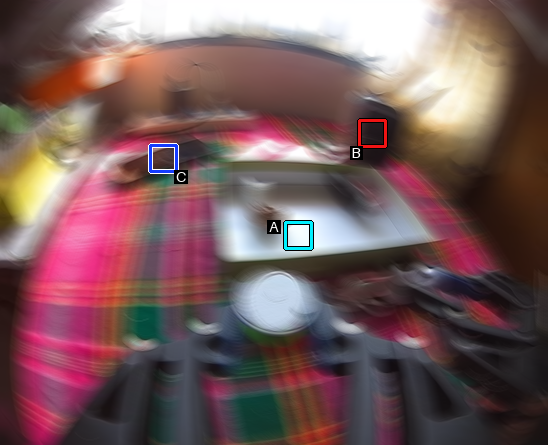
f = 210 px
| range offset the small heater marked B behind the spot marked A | 4 inches |
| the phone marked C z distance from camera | 11 inches |
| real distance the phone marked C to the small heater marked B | 14 inches |
